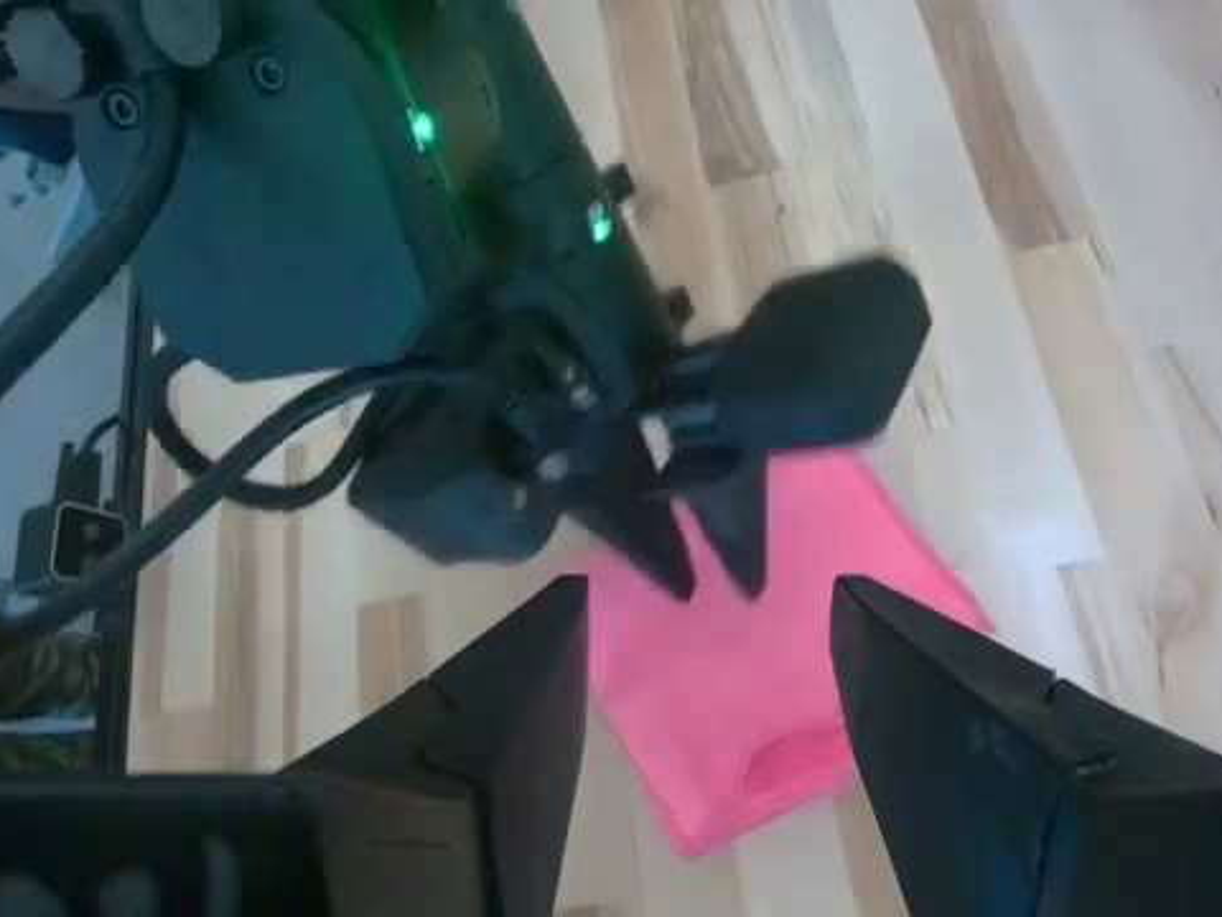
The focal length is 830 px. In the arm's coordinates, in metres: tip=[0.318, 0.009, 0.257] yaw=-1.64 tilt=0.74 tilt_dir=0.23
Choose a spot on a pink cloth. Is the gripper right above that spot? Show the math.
Pink cloth: pixel (711, 671)
Spot straight below the gripper: (816, 710)
Offset right in the picture ~ -0.044 m
Offset up in the picture ~ 0.017 m
Picture right, in the arm's axes = (cos(yaw), sin(yaw)) = (cos(-1.64), sin(-1.64)) = (-0.069, -0.998)
Picture up, in the arm's axes = (-sin(yaw), cos(yaw)) = (0.998, -0.069)
Move = offset right * picture right + offset up * picture up = -0.044 * (-0.069, -0.998) + 0.017 * (0.998, -0.069) = (0.020, 0.043) m
Target = tip + move = (0.318, 0.009) + (0.020, 0.043) = (0.338, 0.052) m
Length of the move = sqrt(0.020**2 + 0.043**2) = 0.047 m
Lined up (within 0.02 m)? 0.047 >= 0.02, so no
